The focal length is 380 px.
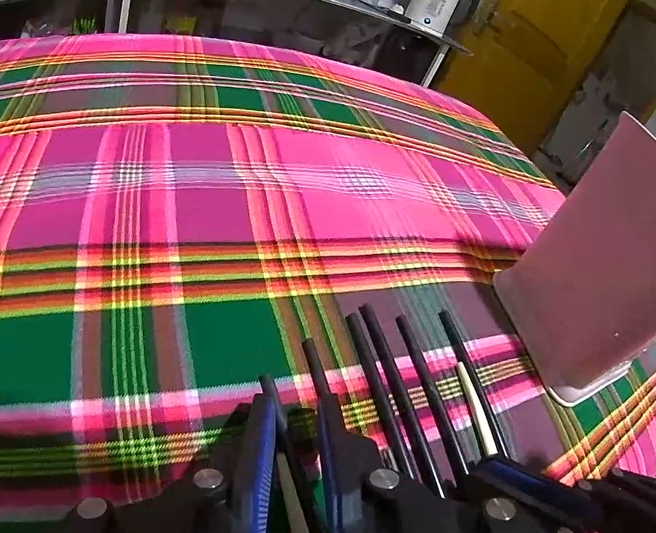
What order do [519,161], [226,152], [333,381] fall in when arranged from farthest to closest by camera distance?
[519,161] > [226,152] > [333,381]

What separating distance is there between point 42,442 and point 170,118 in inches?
8.08

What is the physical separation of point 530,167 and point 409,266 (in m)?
0.376

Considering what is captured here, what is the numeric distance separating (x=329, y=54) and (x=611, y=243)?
1.465 metres

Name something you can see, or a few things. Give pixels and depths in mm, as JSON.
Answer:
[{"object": "plaid-covered bench", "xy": [56, 222], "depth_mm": 139}]

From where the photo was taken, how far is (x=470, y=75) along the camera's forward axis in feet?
4.391

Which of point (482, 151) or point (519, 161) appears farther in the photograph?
point (519, 161)

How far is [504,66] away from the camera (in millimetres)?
1335

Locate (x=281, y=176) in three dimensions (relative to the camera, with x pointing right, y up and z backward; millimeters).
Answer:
(-26, 53, -216)

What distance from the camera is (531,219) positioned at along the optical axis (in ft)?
1.082

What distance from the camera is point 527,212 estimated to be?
1.102 ft

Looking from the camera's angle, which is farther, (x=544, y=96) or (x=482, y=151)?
(x=544, y=96)

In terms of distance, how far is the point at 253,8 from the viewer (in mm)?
1132

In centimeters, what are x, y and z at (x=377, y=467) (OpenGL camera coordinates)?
(1.3, -4.8, -8.3)

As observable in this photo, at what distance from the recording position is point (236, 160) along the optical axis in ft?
0.697

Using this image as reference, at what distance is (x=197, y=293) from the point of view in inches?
5.74

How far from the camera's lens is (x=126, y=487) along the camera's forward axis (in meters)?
0.089

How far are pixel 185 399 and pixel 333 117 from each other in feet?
0.830
